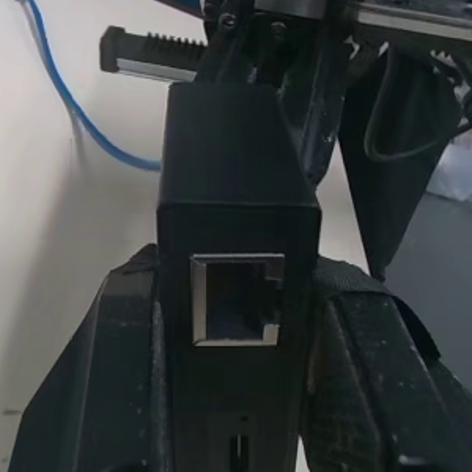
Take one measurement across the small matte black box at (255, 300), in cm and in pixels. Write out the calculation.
True size ≈ 1.9 cm
Opposite edges: (159, 300), (309, 300)
Size in pixels = 309 − 159 = 150 px
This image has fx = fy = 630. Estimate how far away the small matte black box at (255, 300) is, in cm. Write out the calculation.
Distance = focal length × true size ÷ size in pixels = 630 × 1.9 ÷ 150 = 8.0 cm
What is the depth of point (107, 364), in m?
0.067
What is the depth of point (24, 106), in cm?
36.1
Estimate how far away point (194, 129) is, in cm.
9.3
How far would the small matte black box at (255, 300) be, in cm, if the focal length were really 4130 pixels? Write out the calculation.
Distance = focal length × true size ÷ size in pixels = 4130 × 1.9 ÷ 150 = 52.3 cm
